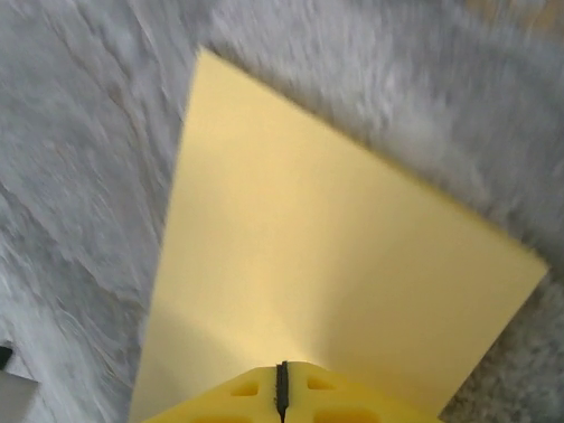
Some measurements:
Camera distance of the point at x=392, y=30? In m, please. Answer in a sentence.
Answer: Along the camera's viewing axis, the point at x=392, y=30 is 0.080m out.
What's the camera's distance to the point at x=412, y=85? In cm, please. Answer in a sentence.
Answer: The distance between the lens and the point at x=412, y=85 is 7.9cm.
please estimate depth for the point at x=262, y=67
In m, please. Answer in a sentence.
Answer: The point at x=262, y=67 lies at roughly 0.103m from the camera.
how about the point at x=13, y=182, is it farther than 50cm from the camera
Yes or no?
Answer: No.
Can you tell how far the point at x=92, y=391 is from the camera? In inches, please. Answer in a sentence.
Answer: Seen from the camera, the point at x=92, y=391 lies at a depth of 8.6in.
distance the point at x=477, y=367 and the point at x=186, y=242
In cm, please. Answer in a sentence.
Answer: A string stretched from the point at x=477, y=367 to the point at x=186, y=242 would measure 8.1cm.
